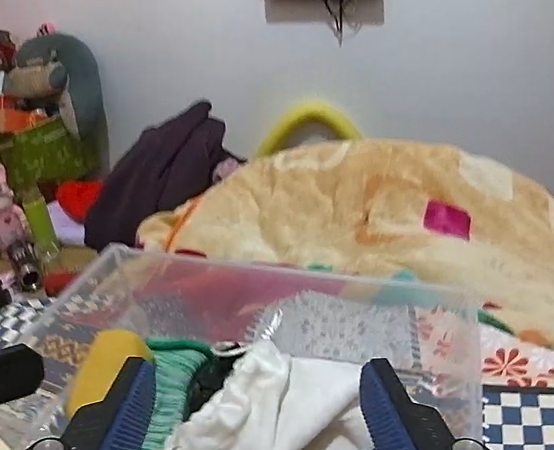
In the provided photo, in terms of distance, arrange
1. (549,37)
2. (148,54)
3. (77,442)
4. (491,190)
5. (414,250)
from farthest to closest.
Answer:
(148,54)
(549,37)
(491,190)
(414,250)
(77,442)

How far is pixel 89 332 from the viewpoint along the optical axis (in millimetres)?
272

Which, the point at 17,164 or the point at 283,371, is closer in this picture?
the point at 283,371

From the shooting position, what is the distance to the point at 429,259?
22.22 inches

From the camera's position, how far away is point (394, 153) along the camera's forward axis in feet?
2.56

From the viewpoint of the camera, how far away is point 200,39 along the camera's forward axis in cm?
150.1

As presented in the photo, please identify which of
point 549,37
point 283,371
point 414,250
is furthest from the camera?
point 549,37

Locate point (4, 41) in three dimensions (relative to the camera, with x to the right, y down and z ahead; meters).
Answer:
(-1.232, -0.889, 1.524)

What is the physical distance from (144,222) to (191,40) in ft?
3.36

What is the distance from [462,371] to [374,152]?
63.7 centimetres

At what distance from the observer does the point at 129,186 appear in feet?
2.88

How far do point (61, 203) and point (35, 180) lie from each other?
44.3 cm

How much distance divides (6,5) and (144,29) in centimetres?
84.0

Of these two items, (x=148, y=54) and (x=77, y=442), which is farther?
(x=148, y=54)

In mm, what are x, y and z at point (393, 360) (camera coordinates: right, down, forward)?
(81, 91, 271)

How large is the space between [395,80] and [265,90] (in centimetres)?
48.3

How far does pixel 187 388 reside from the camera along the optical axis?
23.4cm

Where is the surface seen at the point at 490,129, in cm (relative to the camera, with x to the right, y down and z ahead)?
(78.3, -36.5, 139.0)

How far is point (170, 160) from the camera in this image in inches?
35.55

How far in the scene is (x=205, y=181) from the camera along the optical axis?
91.2cm

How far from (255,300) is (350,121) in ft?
4.41

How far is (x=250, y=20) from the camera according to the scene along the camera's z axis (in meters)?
1.43
